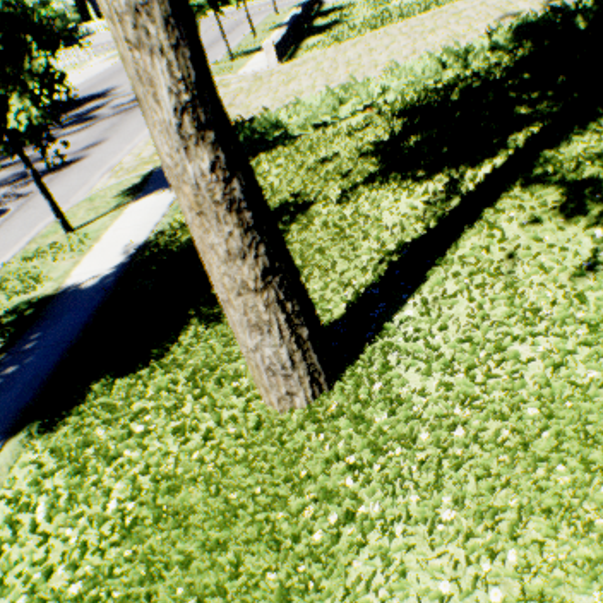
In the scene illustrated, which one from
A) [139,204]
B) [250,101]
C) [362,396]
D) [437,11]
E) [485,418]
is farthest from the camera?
[437,11]

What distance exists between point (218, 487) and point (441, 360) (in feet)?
7.50

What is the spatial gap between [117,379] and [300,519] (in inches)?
152

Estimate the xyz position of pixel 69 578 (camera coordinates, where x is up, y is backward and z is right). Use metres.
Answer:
(-2.35, -4.86, -1.90)

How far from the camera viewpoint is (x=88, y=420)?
22.4 ft

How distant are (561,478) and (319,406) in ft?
7.84

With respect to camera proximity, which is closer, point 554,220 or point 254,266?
point 254,266

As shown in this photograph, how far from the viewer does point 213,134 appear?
4155mm

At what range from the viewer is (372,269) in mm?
6788

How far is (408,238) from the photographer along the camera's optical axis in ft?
23.5

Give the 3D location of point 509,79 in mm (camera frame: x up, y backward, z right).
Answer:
(4212, -10256, 4010)

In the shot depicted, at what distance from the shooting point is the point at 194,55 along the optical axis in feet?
12.9

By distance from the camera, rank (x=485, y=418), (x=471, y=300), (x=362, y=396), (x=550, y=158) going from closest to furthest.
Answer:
(x=485, y=418) → (x=362, y=396) → (x=471, y=300) → (x=550, y=158)

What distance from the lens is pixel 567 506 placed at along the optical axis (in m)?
3.24

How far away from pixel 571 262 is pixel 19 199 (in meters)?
15.3

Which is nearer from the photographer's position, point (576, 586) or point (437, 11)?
point (576, 586)

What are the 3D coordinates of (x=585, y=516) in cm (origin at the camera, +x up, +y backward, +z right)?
(-140, -321, 184)

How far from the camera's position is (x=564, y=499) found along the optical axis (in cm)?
336

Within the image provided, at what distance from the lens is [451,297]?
5.66 metres

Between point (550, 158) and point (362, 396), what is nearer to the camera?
point (362, 396)

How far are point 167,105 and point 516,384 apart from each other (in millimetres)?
3321

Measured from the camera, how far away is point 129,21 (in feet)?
12.3

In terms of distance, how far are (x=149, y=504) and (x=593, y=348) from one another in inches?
163
